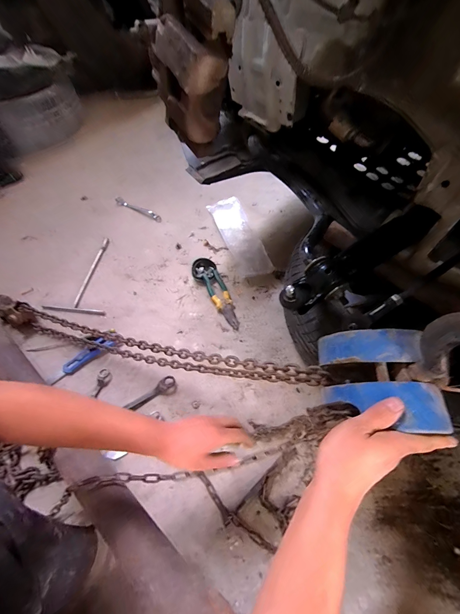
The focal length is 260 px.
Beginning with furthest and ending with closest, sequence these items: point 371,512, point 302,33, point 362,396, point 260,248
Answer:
1. point 260,248
2. point 371,512
3. point 302,33
4. point 362,396

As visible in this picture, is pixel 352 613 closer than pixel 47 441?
No

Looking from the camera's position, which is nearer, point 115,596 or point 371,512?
point 115,596

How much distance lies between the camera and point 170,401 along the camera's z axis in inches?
24.67

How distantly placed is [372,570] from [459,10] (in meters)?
0.82

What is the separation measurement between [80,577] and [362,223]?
761 millimetres

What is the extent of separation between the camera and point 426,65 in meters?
0.34

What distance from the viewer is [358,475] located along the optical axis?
249mm

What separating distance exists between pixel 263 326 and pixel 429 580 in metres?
0.57

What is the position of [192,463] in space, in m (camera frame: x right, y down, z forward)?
(-0.055, 0.226, 0.379)

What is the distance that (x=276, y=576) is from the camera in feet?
0.75

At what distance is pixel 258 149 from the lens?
0.63 m

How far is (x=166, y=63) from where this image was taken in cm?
32.2

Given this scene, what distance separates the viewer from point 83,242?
0.98 metres

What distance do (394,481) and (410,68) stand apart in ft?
2.35

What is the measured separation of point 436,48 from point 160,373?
2.396ft

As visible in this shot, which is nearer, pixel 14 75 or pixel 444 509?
pixel 444 509

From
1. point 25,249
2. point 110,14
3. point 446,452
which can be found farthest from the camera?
point 110,14

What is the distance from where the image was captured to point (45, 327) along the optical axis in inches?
28.44

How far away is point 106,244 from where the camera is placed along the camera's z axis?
0.90 m

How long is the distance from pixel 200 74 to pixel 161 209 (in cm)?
94.8

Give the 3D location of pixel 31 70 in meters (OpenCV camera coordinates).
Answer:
(-0.938, -1.116, 1.237)

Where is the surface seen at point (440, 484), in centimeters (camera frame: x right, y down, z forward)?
(43.6, 36.7, 54.1)
